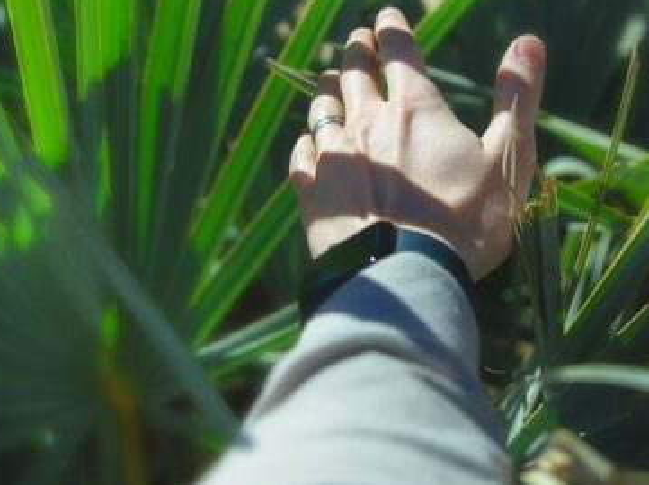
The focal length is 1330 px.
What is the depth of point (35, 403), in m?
0.566
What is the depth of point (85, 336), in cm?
57.0
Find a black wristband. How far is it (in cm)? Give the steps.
Pixel: (373, 252)
Opposite edges: (304, 273), (455, 248)
Span in pixels = √((455 - 304)² + (273 - 248)²) = 153 px
Actual span ≈ 6.3 cm
Distance = focal length · actual span / span in pixels = 1330 · 6.3 / 153 = 54.8 cm
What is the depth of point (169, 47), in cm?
60.8
